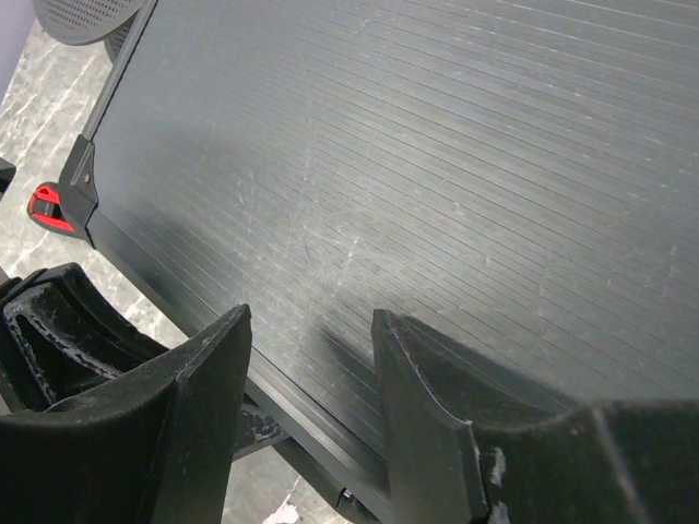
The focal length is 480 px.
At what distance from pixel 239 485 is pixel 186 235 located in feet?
0.576

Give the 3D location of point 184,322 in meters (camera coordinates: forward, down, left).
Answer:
(0.187, 0.024, 0.066)

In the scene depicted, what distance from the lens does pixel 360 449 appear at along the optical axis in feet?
0.490

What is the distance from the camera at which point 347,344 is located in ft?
0.505

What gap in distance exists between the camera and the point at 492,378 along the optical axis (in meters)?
0.132

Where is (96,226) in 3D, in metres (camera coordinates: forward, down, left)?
(0.215, -0.017, 0.118)

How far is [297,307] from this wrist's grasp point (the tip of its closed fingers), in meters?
0.016

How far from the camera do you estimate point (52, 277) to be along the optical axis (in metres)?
0.178

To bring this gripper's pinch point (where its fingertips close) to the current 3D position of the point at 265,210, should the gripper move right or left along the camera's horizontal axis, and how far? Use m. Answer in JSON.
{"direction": "left", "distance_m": 0.019}

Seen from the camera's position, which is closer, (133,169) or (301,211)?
(301,211)

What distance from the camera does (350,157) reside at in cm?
15.8

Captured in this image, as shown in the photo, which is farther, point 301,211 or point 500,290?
point 301,211

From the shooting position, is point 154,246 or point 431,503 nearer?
point 431,503

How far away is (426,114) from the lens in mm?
147

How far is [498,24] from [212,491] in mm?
144

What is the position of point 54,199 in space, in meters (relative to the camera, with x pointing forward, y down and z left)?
(0.380, -0.052, 0.245)

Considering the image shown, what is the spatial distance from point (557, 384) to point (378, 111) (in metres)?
0.097

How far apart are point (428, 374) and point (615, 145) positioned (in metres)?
0.081

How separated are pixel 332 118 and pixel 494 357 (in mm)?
93

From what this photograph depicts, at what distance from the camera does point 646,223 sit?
0.119m

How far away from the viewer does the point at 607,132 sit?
4.93 inches

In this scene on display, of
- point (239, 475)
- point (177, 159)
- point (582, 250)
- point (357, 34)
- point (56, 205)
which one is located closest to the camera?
point (582, 250)

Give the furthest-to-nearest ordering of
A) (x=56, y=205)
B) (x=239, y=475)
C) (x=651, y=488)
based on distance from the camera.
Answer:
(x=56, y=205), (x=239, y=475), (x=651, y=488)

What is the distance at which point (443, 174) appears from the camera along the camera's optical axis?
14.3cm

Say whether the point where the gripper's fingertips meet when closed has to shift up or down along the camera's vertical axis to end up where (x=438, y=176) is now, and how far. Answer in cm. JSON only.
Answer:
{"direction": "up", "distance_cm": 4.4}

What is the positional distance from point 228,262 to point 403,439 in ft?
0.359

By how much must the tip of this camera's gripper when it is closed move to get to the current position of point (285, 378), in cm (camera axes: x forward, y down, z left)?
(1.4, 2.2, 1.0)
